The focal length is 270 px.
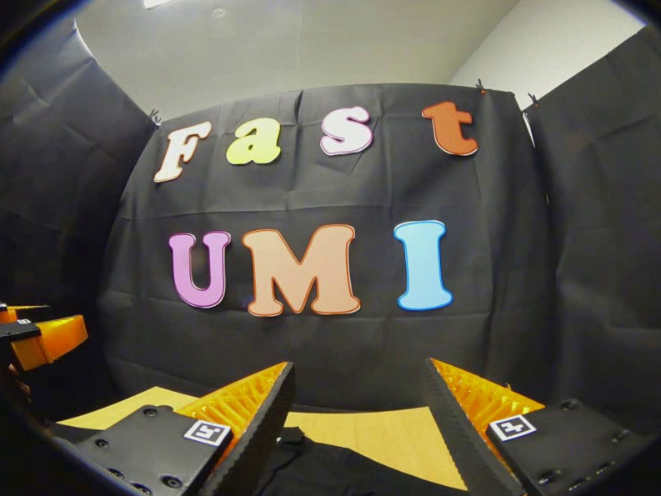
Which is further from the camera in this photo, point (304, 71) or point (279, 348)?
point (304, 71)

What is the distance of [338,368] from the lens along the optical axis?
79.4cm

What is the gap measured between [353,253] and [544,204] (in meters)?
0.77

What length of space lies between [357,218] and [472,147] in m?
0.53

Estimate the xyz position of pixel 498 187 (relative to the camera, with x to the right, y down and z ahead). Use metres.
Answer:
(0.581, -0.254, 0.816)

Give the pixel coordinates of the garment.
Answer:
(322, 483)

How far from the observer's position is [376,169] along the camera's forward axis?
0.86m

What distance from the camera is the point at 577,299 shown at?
2.165ft

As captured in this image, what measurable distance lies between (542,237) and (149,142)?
1656 millimetres

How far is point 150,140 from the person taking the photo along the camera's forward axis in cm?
93.7

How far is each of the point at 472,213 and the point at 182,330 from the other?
1.08 metres

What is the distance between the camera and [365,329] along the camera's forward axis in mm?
806

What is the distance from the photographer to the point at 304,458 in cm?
42.0

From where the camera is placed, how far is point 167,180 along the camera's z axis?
90.8 centimetres

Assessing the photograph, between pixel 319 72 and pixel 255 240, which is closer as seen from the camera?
pixel 255 240

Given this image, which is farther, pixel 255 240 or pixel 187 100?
pixel 187 100

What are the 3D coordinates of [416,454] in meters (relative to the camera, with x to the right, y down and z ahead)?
(0.182, 0.521, 0.419)

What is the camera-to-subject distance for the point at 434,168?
2.798 ft
